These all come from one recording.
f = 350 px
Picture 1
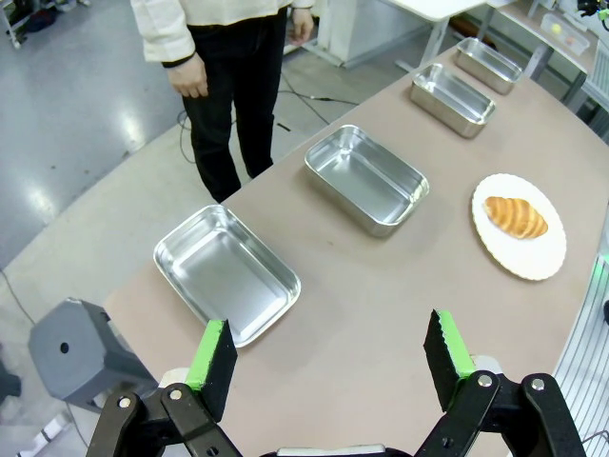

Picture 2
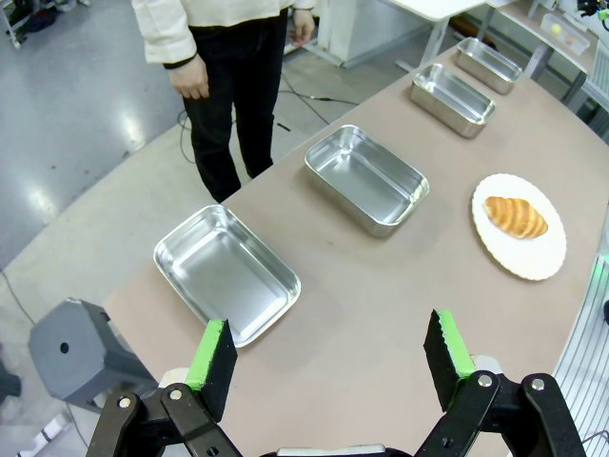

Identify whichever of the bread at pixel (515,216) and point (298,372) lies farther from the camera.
The bread at pixel (515,216)
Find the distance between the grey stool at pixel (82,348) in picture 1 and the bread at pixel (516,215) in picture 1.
109.8 cm
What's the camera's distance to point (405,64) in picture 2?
214.3 cm
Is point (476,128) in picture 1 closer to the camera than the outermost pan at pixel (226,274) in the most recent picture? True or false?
False
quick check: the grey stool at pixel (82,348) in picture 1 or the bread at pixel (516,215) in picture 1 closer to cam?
The bread
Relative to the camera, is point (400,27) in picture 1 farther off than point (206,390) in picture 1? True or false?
True
